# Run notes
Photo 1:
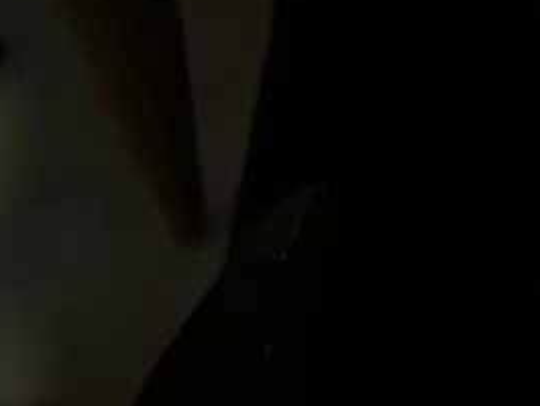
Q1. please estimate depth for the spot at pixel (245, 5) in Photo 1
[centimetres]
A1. Roughly 72.4 cm.

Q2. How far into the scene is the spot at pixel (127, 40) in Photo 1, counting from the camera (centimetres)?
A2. Close to 35.7 cm.

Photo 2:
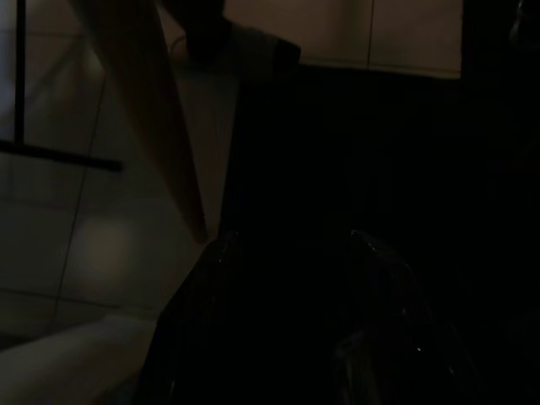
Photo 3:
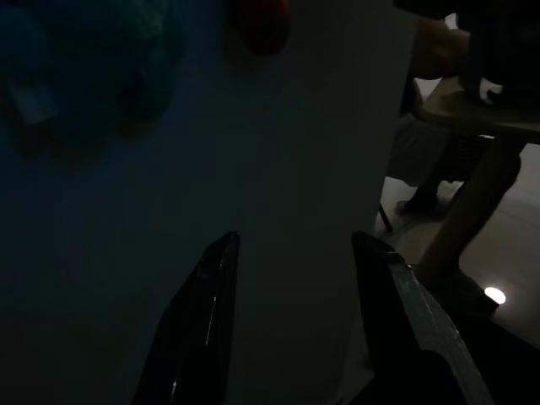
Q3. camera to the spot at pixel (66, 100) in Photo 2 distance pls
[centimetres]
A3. Depth: 77.2 cm.

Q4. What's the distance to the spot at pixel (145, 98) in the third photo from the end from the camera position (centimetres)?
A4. The depth is 41.6 cm.

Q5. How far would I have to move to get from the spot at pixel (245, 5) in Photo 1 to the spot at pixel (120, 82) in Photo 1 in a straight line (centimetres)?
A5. I'd say 35.4 cm.

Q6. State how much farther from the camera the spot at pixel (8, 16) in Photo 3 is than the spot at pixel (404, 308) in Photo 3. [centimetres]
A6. 4.8 cm.

